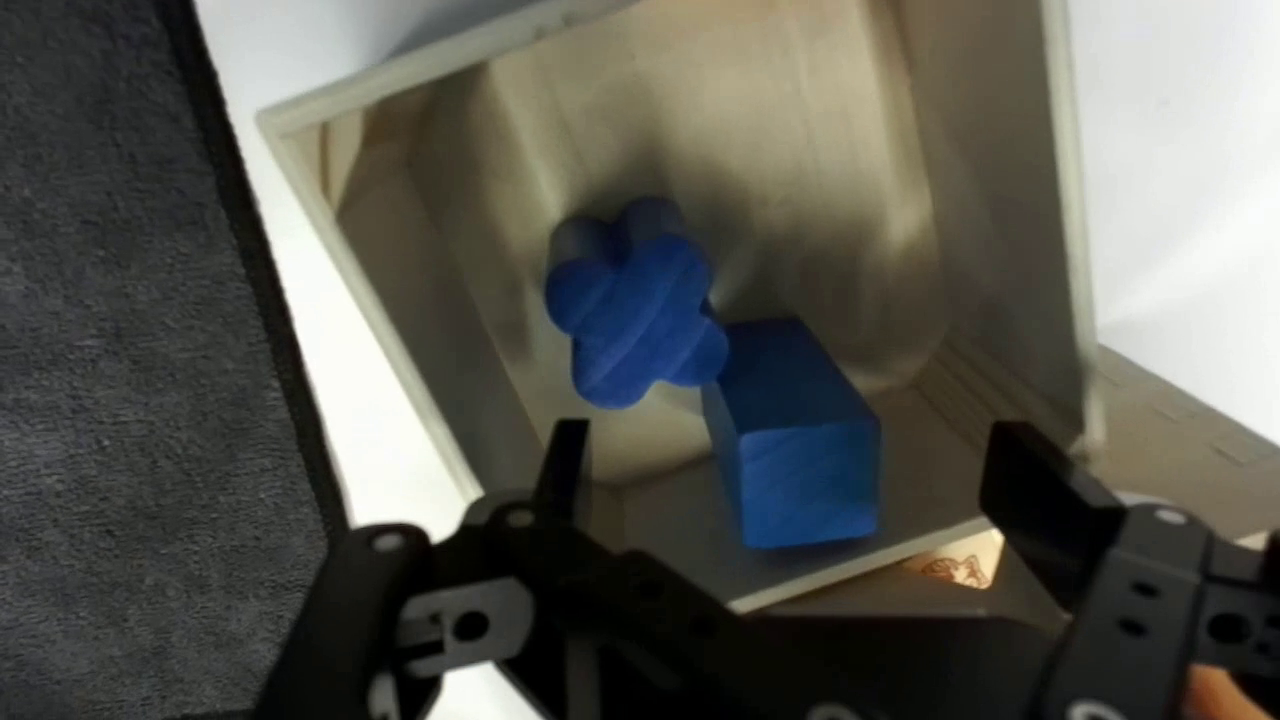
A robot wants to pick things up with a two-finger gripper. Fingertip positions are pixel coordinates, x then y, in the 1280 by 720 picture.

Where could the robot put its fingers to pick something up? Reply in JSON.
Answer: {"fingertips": [[516, 344], [871, 384]]}

